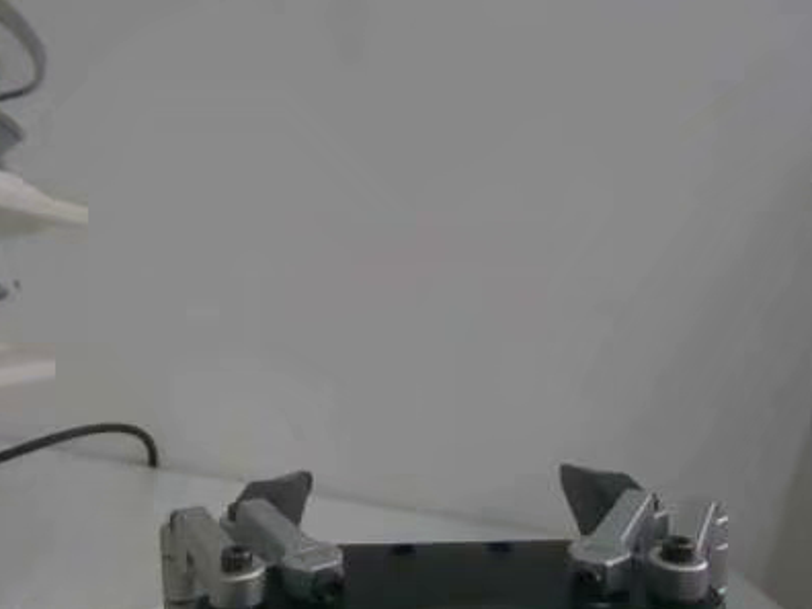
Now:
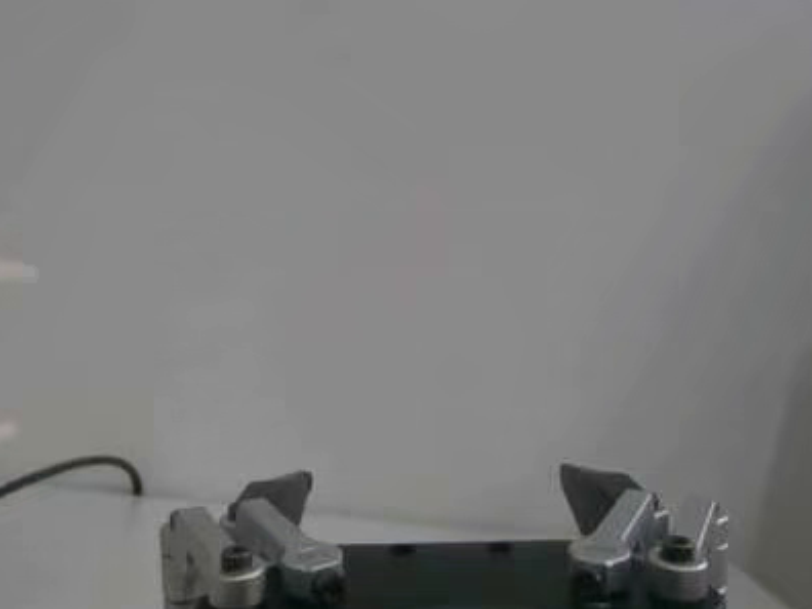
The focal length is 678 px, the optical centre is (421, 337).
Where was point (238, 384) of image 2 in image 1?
[261, 363]
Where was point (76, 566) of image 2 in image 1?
[92, 528]
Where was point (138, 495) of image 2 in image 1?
[153, 466]
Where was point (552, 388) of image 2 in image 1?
[573, 389]
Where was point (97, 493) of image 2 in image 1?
[111, 462]
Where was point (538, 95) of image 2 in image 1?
[578, 95]
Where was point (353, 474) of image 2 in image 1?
[369, 462]
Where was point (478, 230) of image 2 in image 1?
[510, 226]
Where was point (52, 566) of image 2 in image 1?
[68, 526]
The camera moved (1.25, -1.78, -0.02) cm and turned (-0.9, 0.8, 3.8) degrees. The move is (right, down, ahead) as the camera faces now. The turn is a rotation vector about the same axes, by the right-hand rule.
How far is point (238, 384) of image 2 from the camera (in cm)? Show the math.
Match in image 1: (261, 363)
Lens distortion: small
Corrected for the turn = (261, 363) rotated by (0.9, -0.8, -3.8) degrees = (253, 363)
Shift in y = 363 - 384 = -21 px
Pixels from centre = 363 - 337 = 26 px
Depth = (focal length * move down - pixels from centre * move ahead) / shift = (678 * (-1.78) - 26 * (-0.02)) / (-21) = (-1206.84 - (-0.52)) / (-21) = -1206.32 / (-21) = 57.4 cm
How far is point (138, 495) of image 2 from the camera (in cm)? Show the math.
Match in image 1: (153, 466)
Lens distortion: small
Corrected for the turn = (153, 466) rotated by (0.9, -0.8, -3.8) degrees = (152, 473)
Shift in y = 473 - 495 = -22 px
Pixels from centre = 473 - 337 = 136 px
Depth = (focal length * move down - pixels from centre * move ahead) / shift = (678 * (-1.78) - 136 * (-0.02)) / (-22) = (-1206.84 - (-2.72)) / (-22) = -1204.12 / (-22) = 54.7 cm
